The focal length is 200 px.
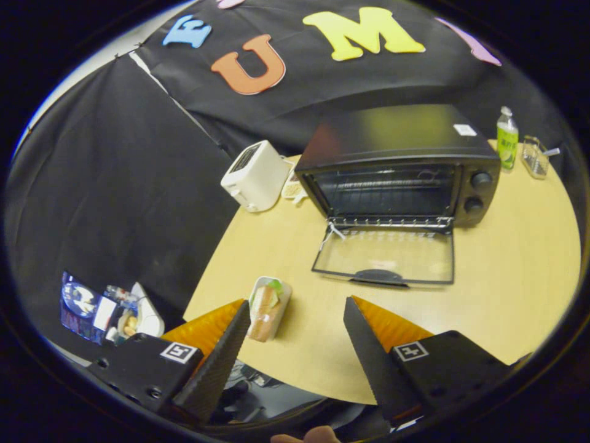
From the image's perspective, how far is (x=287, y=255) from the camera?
47.7cm

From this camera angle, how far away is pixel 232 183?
527 mm

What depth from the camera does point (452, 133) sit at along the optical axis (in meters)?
0.207

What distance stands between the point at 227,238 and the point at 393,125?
0.625 meters

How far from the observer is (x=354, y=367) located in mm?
232

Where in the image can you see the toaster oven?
(401, 166)

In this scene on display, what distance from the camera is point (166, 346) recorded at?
0.187 feet

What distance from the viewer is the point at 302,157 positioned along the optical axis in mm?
348

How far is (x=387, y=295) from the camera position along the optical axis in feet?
0.980

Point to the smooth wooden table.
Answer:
(515, 271)

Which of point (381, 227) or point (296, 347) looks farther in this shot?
point (381, 227)

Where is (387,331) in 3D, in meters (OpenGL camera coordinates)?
(0.052, -0.071, -0.085)

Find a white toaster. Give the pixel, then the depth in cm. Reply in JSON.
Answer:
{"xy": [254, 175], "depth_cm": 52.5}

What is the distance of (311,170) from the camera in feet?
1.025

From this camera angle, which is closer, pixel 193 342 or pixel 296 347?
pixel 193 342

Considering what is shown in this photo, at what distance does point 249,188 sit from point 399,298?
1.551 ft

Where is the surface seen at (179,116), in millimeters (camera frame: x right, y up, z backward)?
(-575, 595, -711)

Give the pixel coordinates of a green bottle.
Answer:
(507, 141)

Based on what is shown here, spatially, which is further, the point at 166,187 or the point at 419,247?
the point at 166,187

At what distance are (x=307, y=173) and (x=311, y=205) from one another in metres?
0.230

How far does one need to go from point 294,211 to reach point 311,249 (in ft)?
0.529
